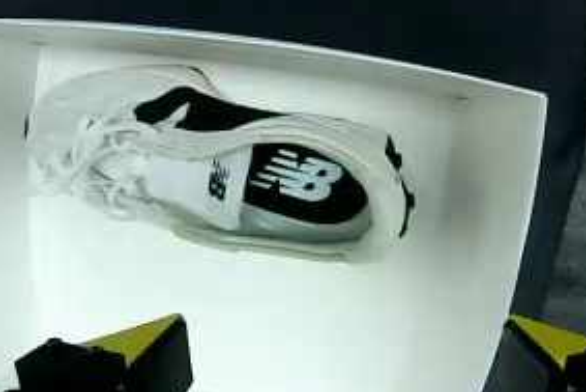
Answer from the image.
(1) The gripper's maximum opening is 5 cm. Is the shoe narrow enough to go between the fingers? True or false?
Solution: False.
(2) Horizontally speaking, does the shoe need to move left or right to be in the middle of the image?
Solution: Right.
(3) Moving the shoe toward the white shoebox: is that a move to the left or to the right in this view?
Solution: Right.
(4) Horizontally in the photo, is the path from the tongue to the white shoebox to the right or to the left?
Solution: Right.
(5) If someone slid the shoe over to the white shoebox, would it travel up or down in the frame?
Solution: Down.
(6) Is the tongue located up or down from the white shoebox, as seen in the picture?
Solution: Up.
